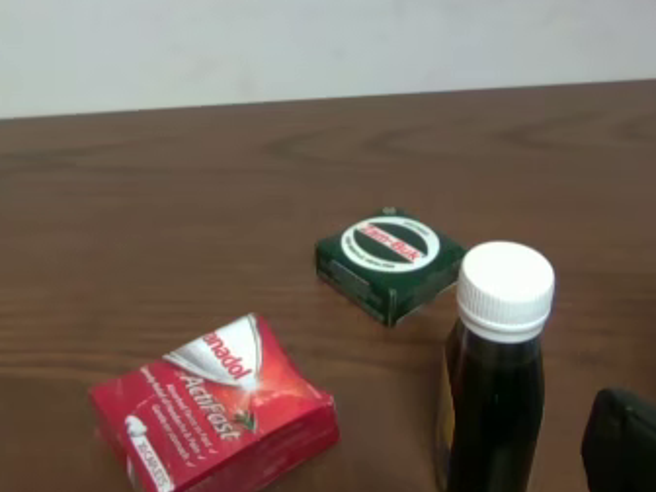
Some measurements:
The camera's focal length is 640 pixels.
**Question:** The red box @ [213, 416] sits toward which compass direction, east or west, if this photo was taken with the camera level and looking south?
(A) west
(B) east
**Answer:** (B)

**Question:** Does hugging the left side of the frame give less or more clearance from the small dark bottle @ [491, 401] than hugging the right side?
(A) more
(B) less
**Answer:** (A)

